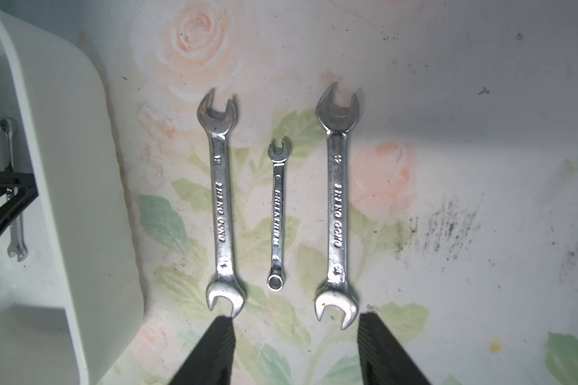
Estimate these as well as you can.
For the fingertips to be even with the mid open-end wrench near x=275, y=281, the arm must advance eight centimetres.
The lateral offset of the mid open-end wrench near x=275, y=281 from the gripper fingertips is one centimetre left.
